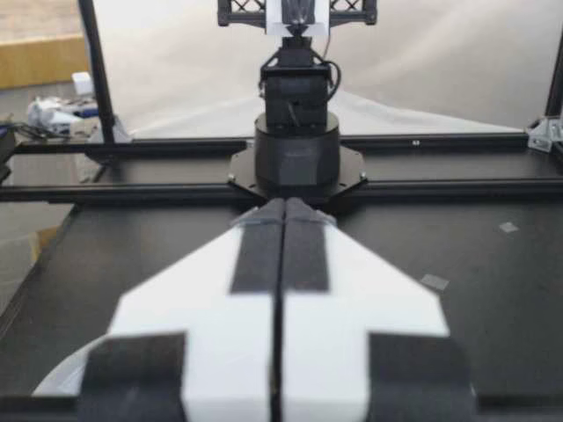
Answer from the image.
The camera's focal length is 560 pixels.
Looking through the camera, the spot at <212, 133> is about one hundred three centimetres away.
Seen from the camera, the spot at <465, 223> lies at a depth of seventy-four centimetres.
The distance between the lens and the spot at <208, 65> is one hundred six centimetres.
